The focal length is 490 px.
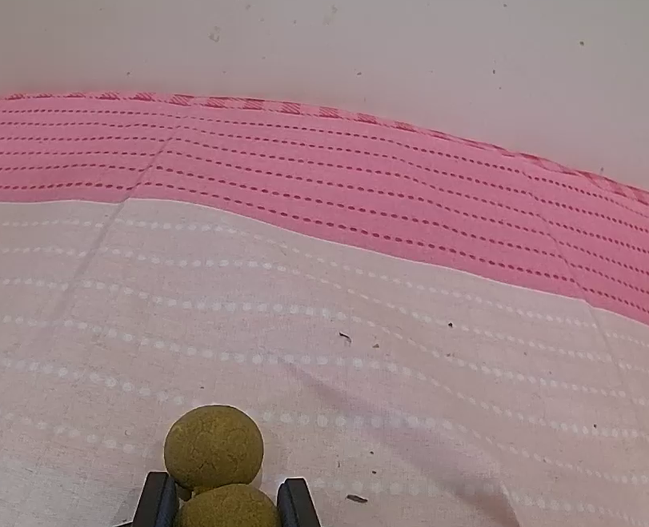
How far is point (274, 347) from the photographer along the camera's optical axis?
162 mm

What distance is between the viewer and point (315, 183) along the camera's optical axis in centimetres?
25.5

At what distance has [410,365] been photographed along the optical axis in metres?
0.168

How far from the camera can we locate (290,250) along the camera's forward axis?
206mm

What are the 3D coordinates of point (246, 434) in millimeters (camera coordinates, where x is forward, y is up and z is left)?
(116, -42, 19)

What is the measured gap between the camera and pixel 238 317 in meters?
0.170

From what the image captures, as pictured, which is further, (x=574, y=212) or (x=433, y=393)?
(x=574, y=212)

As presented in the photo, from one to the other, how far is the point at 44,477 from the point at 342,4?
1.035 feet

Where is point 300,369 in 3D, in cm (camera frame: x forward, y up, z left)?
(15.6, -3.4, 0.7)

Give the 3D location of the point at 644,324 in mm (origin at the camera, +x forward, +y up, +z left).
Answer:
(229, -22, -178)

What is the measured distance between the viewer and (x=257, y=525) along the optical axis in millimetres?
96

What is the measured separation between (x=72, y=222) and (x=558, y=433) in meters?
0.215

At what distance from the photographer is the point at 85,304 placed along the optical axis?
0.527 feet

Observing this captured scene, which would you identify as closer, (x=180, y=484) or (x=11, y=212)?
(x=180, y=484)

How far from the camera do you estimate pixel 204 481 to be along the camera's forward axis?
10.8 cm

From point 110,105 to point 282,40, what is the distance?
0.124m

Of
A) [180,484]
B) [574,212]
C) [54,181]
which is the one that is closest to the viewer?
[180,484]

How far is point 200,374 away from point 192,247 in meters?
0.065

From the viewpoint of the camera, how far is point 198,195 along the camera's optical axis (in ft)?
0.746

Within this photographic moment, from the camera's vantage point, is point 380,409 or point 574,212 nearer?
point 380,409

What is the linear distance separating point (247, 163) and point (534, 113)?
22.5cm

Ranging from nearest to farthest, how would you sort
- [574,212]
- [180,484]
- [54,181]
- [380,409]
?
[180,484] → [380,409] → [54,181] → [574,212]

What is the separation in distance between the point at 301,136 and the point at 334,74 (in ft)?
0.224
